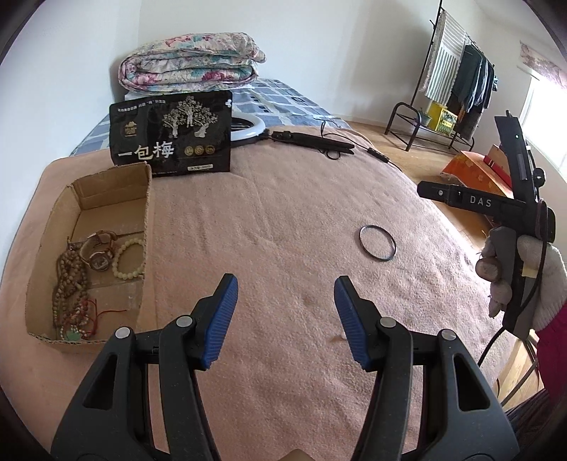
[INFO] pixel (129, 239) distance from lens: 246 mm
[INFO] distance from camera to pixel (375, 399): 42 mm
[INFO] farther-by pixel (452, 259) vs pixel (134, 218): 53 mm
